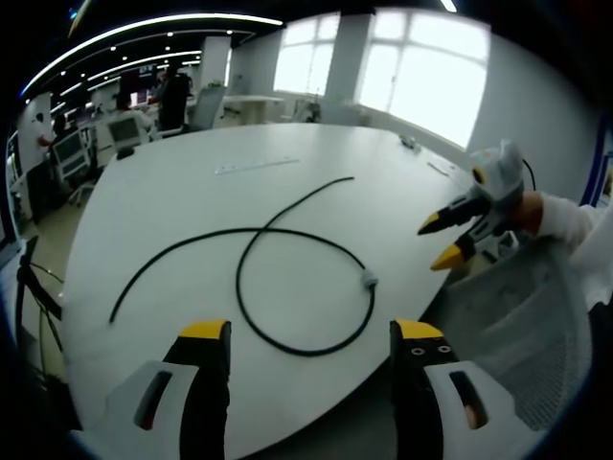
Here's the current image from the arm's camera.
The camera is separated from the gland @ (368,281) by 30 cm.
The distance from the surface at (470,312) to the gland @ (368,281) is 19 cm.
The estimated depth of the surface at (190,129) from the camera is 111 cm.
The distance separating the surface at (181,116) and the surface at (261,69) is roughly 321 cm.
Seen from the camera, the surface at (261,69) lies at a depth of 373 cm.
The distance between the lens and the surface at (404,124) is 212 cm.
